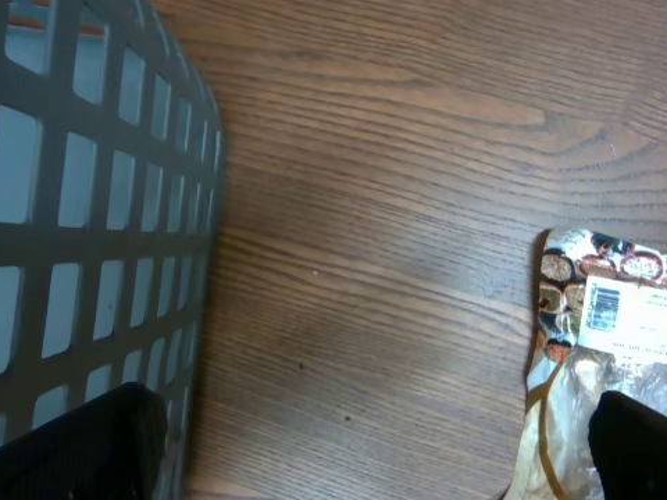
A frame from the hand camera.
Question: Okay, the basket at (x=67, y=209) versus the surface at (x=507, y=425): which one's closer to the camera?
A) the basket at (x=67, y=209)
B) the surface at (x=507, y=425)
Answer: A

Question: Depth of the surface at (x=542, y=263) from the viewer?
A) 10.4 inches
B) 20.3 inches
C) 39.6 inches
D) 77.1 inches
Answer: A

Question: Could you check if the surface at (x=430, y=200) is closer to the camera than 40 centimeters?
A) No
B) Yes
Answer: B

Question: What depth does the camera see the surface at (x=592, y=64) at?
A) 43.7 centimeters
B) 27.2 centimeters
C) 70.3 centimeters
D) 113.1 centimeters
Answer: B

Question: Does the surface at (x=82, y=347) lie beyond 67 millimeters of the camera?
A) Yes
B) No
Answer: A

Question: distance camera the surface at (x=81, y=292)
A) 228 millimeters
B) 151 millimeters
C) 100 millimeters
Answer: B

